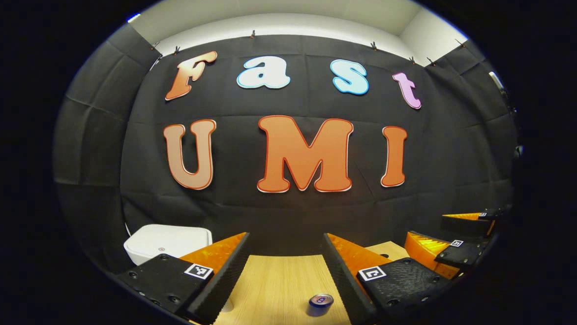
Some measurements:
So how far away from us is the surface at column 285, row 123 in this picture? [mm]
591mm
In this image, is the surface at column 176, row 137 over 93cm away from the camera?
Nope
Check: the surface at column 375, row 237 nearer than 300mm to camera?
Nope
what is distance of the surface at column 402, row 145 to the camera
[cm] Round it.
59cm
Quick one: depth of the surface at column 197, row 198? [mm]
617mm
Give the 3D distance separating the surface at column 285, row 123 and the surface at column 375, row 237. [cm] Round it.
74cm
